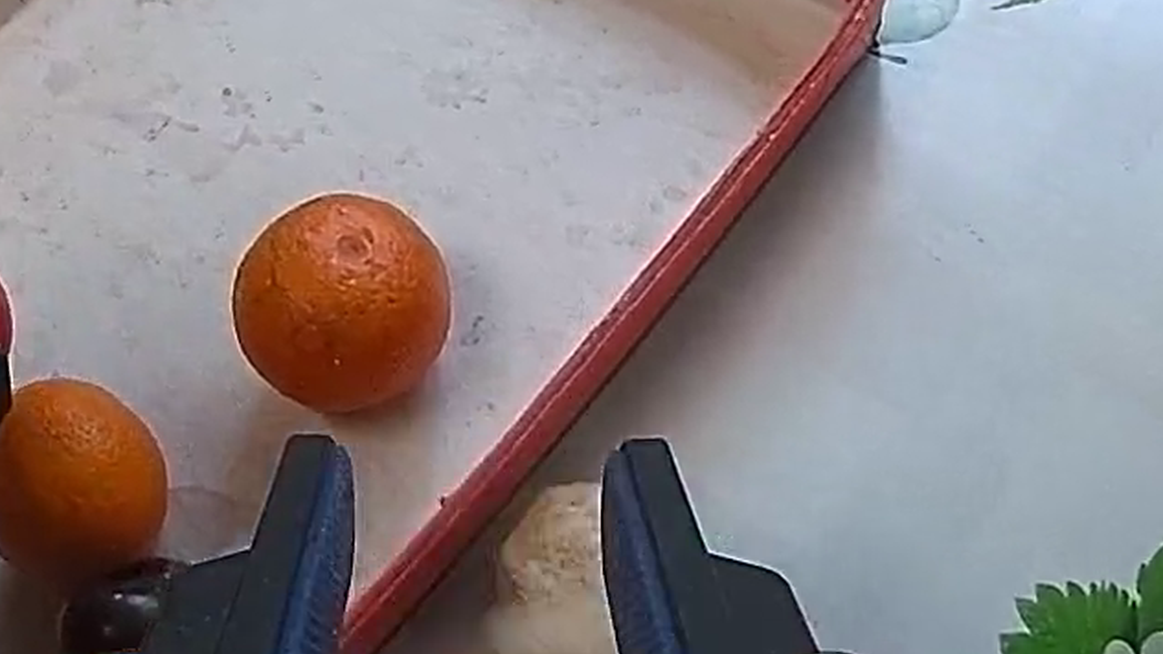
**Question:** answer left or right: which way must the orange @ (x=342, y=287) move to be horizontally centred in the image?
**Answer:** right

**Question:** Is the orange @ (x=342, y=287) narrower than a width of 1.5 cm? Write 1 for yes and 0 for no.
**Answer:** 0

